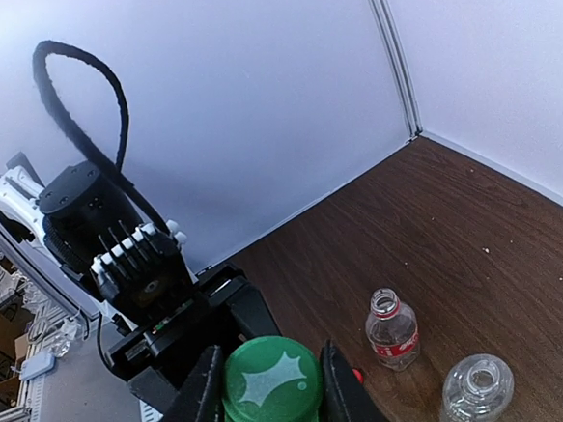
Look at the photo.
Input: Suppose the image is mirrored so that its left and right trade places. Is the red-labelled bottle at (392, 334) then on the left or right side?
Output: left
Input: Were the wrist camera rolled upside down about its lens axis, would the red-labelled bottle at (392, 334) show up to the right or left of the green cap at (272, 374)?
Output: left
